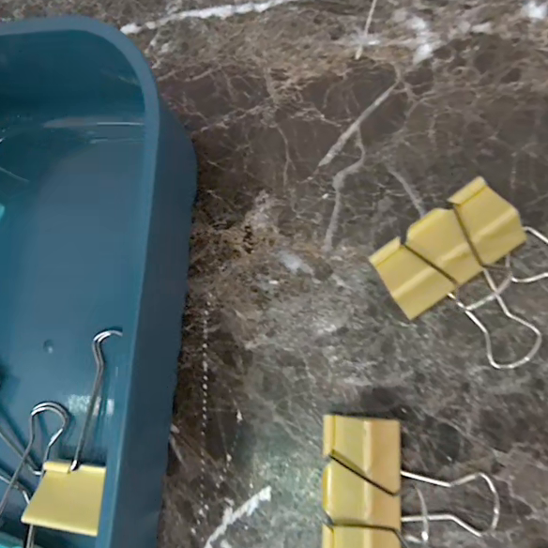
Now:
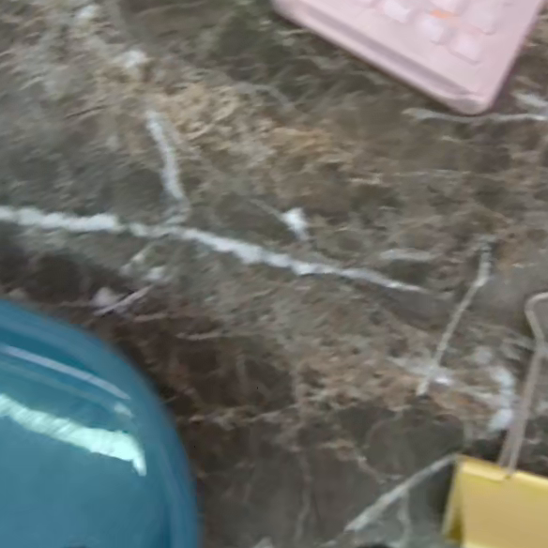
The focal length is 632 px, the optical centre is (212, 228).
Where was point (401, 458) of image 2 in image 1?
[350, 105]
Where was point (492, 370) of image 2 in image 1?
[409, 22]
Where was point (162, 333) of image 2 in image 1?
[175, 83]
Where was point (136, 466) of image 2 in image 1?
hidden
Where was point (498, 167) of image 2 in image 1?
out of view
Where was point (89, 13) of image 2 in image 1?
out of view
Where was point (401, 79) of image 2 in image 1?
out of view
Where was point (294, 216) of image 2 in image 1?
out of view
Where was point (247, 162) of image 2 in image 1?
out of view
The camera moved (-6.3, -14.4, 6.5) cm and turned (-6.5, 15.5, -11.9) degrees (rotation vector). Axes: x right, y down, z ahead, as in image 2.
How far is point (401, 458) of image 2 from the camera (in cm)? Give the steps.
Match in image 1: (350, 105)
Lens distortion: small, but non-square pixels can throw off triangulation
Estimated depth ≈ 20.7 cm
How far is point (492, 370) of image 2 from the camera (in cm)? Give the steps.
Match in image 1: (409, 22)
Lens distortion: small, but non-square pixels can throw off triangulation
Estimated depth ≈ 20.8 cm
